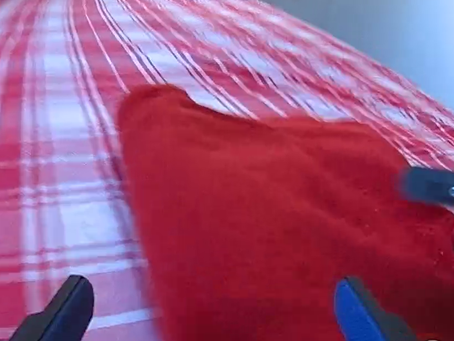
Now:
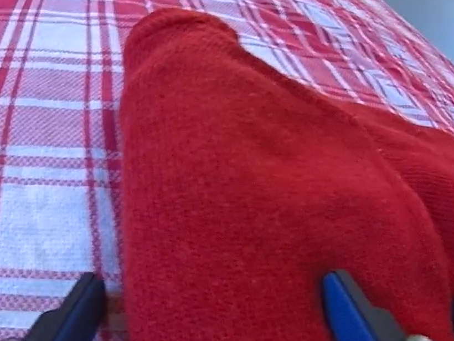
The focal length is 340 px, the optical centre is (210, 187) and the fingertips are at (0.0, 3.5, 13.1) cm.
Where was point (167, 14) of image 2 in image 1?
[138, 90]
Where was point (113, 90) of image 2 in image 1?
[113, 146]
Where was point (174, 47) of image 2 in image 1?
[144, 112]
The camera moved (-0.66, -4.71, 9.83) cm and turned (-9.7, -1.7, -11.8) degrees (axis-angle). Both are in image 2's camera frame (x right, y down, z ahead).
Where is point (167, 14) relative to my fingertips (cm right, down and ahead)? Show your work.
Same point in image 1: (138, 90)
Lens distortion: too large to triangulate
Estimated depth ≈ 17.3 cm
Right of the camera ≈ -2.5 cm
Down from the camera ≈ -9.8 cm
From the fingertips = (right, down, depth) − fingertips = (-2.5, -9.8, 17.3) − (0.0, 3.5, 13.1) = (-2.5, -13.3, 4.2) cm
Would closing now pinch that exact spot? no
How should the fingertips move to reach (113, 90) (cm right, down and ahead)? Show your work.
Same point in image 1: (113, 146)
Lens distortion: small
Without the rotation = (113, 146) rotated by (9.7, 1.7, 11.8) degrees = (137, 68)
Disparity in x = 137 − 113 = 24 px
Pixels from centre = 137 − 210 = -73 px
Depth = (focal length × move right − pixels from centre × move ahead) / disparity = (340 × (-0.66) − (-73) × 9.83) / 24 = (-224.4 − (-717.59)) / 24 = 493.19 / 24 = 20.5 cm
Right of the camera ≈ -6.2 cm
Down from the camera ≈ -6.3 cm
From the fingertips = (right, down, depth) − fingertips = (-6.2, -6.3, 20.5) − (0.0, 3.5, 13.1) = (-6.2, -9.8, 7.4) cm
Would closing now pinch that exact spot? no
